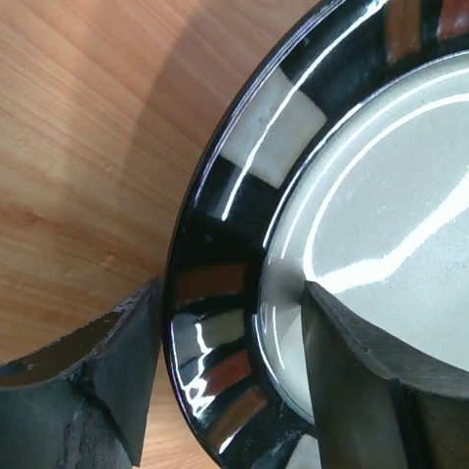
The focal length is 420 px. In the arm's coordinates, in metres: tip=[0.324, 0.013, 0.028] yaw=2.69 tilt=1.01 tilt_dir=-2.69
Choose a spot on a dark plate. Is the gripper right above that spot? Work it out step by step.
Dark plate: at (359, 41)
Spot straight below the gripper: (232, 288)
Offset right in the image ≈ 0.005 m
Offset up in the image ≈ 0.076 m
Image right, in the arm's axes = (cos(yaw), sin(yaw)) = (cos(2.69), sin(2.69)) = (-0.900, 0.436)
Image up, in the arm's axes = (-sin(yaw), cos(yaw)) = (-0.436, -0.900)
Move = offset right × image right + offset up × image up = 0.005 × (-0.900, 0.436) + 0.076 × (-0.436, -0.900) = (-0.038, -0.066) m
Goal = tip + move = (0.324, 0.013) + (-0.038, -0.066) = (0.286, -0.053) m
Distance to move = √((-0.038)² + (-0.066)²) = 0.076 m
Lined up (within 0.02 m)? 0.076 ≥ 0.02, so no
